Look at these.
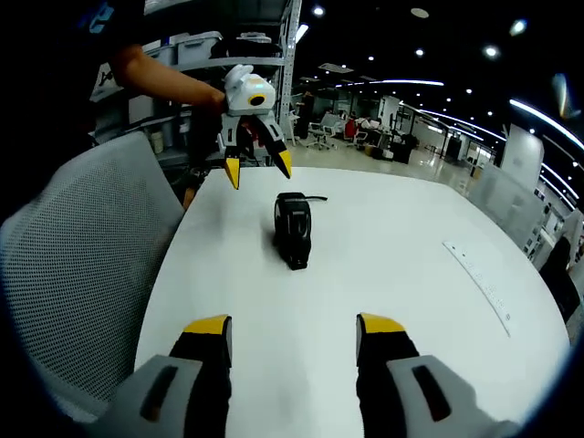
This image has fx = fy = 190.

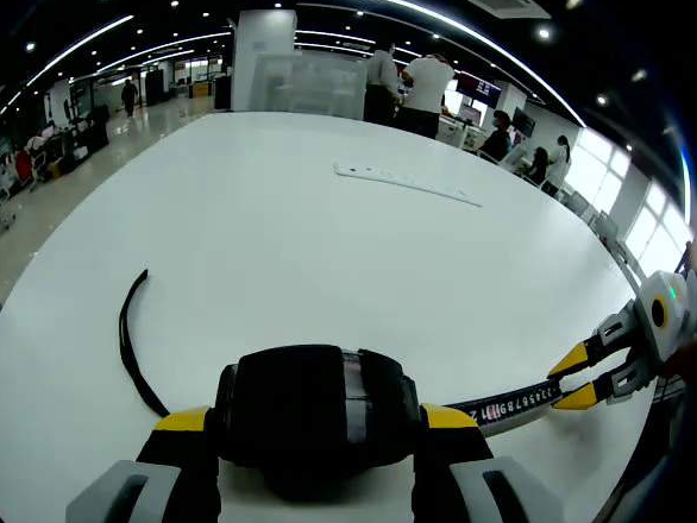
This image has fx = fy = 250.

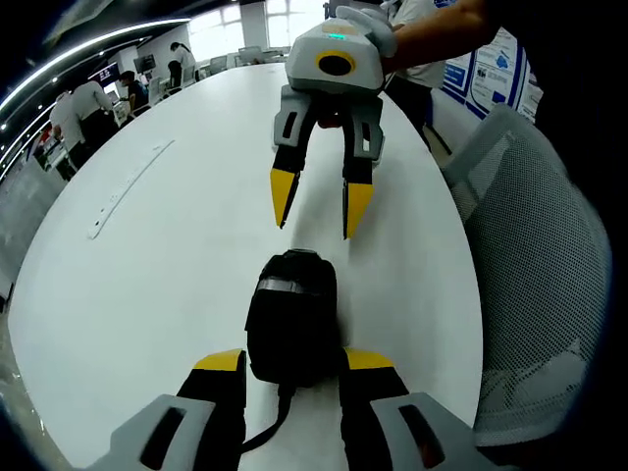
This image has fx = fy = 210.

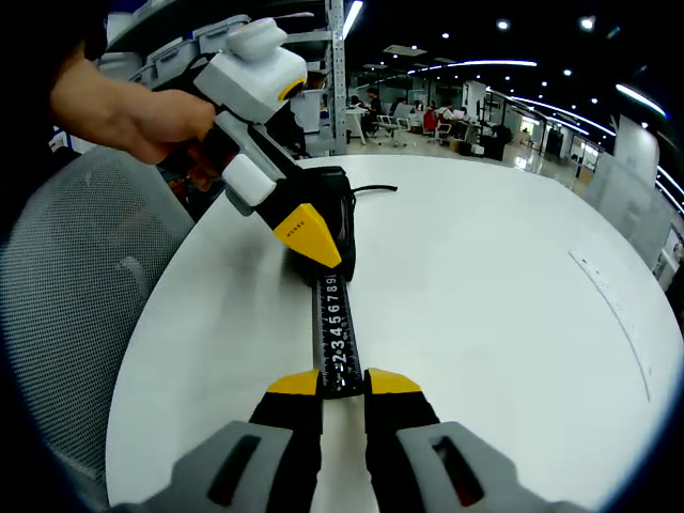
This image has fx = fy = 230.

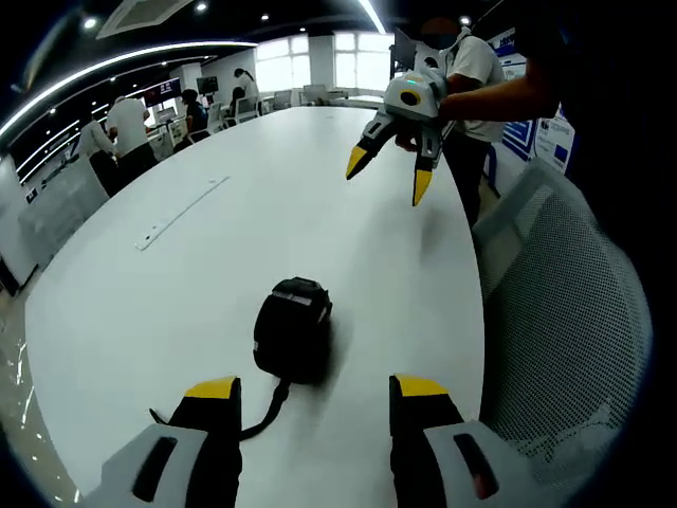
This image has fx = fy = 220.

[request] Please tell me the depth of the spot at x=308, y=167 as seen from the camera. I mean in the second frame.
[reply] around 15.3 inches
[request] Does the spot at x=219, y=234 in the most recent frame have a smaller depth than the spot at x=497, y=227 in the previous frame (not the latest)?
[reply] no
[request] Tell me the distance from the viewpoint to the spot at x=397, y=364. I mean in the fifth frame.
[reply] around 8.2 inches
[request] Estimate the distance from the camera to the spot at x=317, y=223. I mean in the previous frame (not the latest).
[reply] around 5.8 inches
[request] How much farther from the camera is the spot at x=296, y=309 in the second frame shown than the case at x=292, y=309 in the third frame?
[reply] 3.7 inches
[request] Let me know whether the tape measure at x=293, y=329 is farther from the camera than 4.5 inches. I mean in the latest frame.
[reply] yes
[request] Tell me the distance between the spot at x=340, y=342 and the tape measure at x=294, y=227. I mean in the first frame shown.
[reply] around 6.3 inches
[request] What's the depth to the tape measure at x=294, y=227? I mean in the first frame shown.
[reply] around 10.3 inches
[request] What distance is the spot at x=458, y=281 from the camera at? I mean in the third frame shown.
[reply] around 7.3 inches
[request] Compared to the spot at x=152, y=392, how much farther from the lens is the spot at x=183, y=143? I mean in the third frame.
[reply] around 9.5 inches
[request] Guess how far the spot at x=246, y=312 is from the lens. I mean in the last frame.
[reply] around 10.0 inches
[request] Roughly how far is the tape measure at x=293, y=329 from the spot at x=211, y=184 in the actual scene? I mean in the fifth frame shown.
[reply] around 20.2 inches
